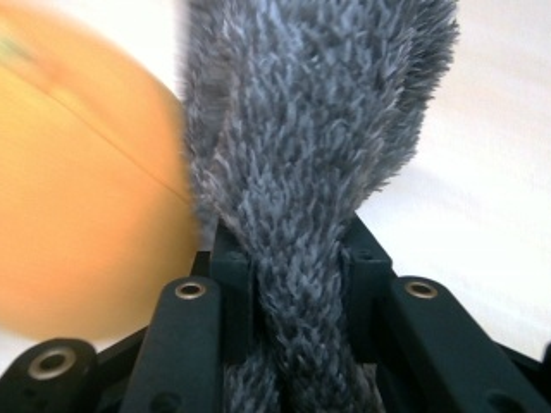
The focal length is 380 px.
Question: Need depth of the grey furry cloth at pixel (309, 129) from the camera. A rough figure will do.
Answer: Maybe 8 centimeters.

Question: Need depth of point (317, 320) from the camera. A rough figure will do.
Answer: Maybe 8 centimeters.

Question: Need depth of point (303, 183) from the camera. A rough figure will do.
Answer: Maybe 8 centimeters.

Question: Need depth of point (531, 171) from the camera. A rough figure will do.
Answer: Maybe 22 centimeters.

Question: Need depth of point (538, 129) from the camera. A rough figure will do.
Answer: Maybe 23 centimeters.

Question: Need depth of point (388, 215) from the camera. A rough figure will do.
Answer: Maybe 20 centimeters.

